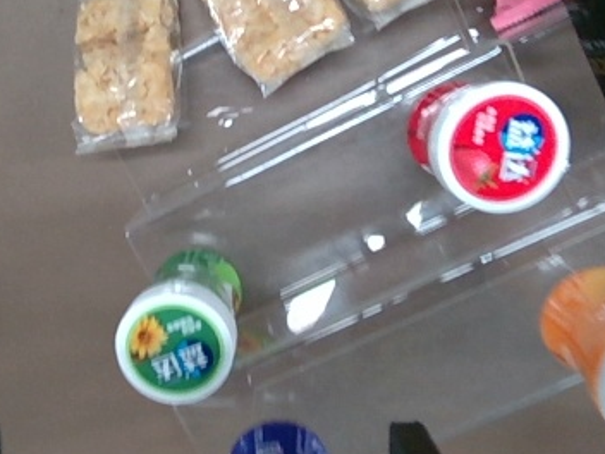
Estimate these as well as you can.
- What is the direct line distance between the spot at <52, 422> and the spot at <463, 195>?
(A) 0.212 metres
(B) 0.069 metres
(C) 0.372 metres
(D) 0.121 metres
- C
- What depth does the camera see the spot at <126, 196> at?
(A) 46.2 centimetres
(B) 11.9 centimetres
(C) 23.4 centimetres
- A
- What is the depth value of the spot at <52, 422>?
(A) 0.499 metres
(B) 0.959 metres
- A
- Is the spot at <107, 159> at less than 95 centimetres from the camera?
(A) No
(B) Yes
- B
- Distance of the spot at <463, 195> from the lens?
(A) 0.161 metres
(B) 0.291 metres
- B
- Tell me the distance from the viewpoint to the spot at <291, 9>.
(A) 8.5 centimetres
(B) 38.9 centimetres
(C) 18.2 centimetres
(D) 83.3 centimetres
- B
